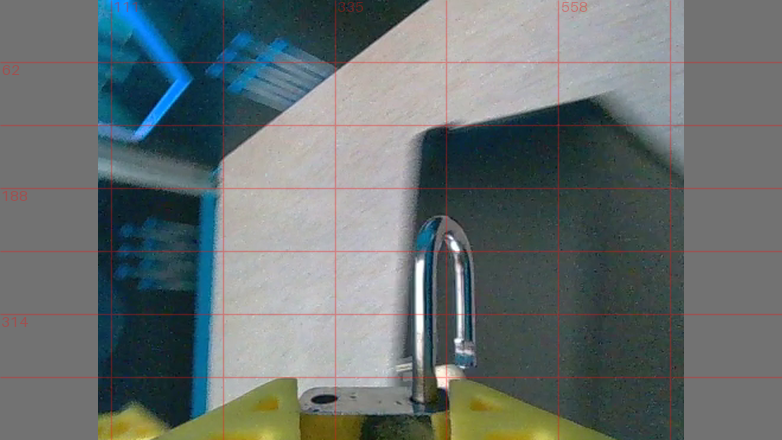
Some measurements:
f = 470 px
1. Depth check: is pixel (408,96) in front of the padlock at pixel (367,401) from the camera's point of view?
No.
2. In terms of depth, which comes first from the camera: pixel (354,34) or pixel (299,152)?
Pixel (354,34).
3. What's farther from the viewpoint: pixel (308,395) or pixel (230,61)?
Pixel (230,61).
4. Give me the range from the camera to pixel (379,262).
About 49.6 cm.
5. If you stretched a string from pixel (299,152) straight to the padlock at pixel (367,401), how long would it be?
About 60.4 cm.
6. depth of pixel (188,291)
About 86.1 cm.
